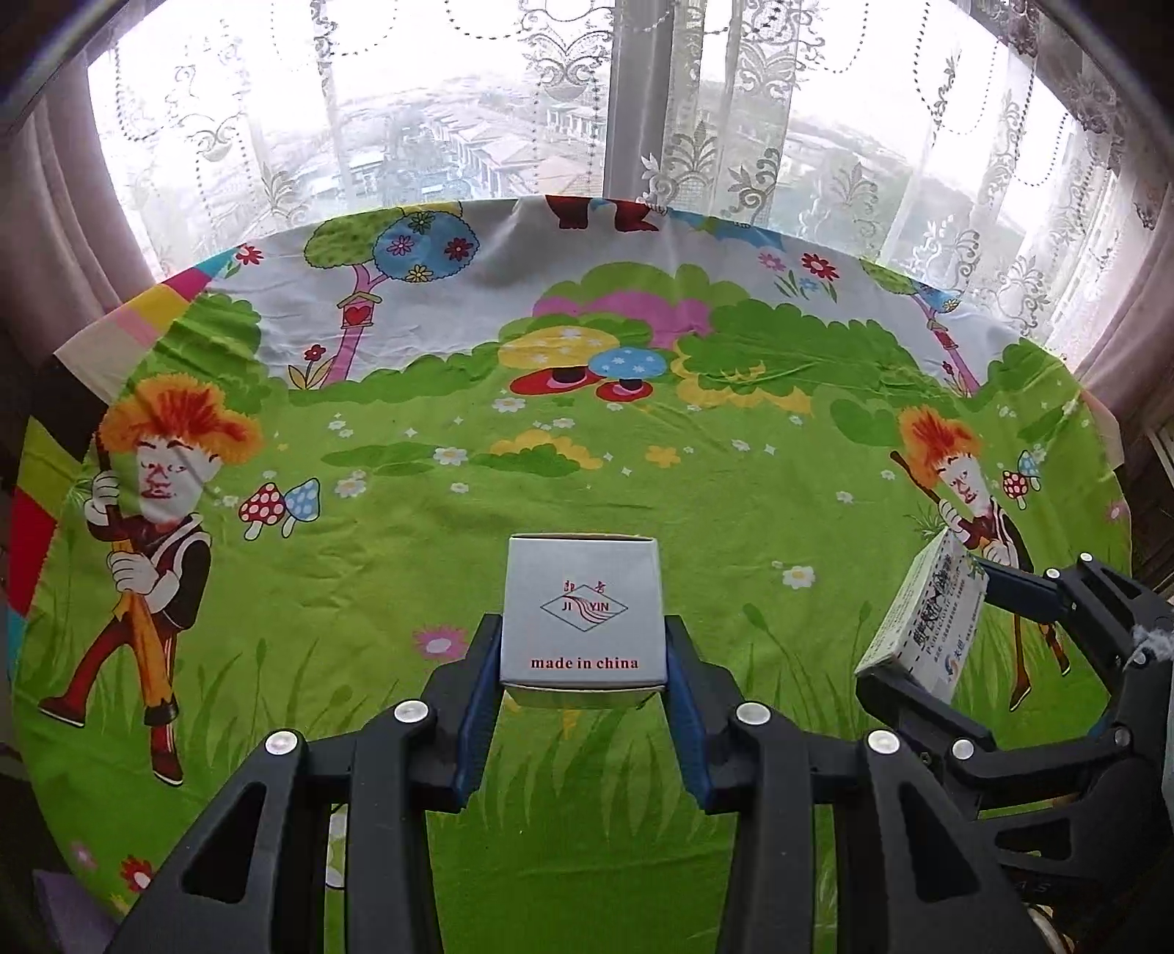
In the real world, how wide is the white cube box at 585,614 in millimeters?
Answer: about 39 mm
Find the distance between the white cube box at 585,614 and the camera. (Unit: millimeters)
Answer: about 108 mm
